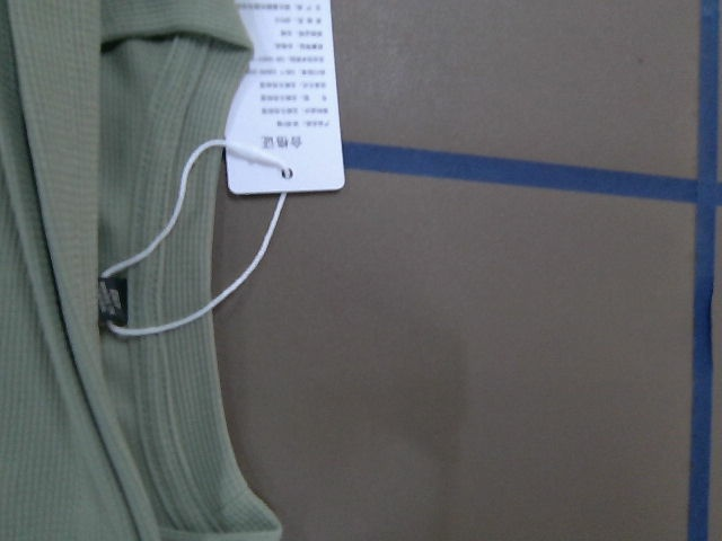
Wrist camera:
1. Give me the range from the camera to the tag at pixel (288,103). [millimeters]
Roughly 182 mm from the viewpoint.
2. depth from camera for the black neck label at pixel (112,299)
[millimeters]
That's 165 mm.
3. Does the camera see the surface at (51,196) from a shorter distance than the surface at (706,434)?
yes
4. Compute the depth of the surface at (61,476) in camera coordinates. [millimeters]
It's about 159 mm away.
